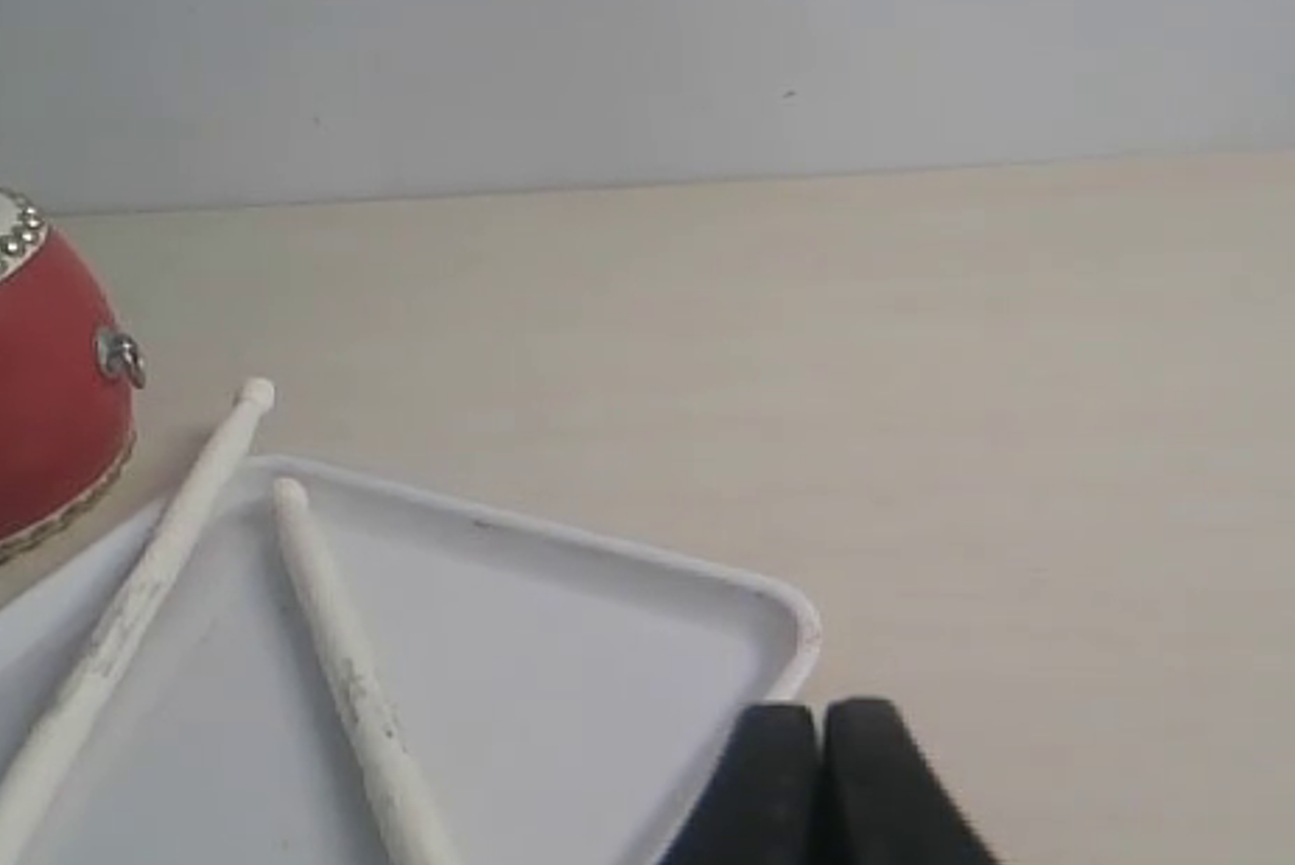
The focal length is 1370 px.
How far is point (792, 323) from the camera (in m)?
0.571
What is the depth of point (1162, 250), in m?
0.595
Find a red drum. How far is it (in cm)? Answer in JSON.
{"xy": [26, 370], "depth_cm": 46.0}
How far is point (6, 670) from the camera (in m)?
0.429
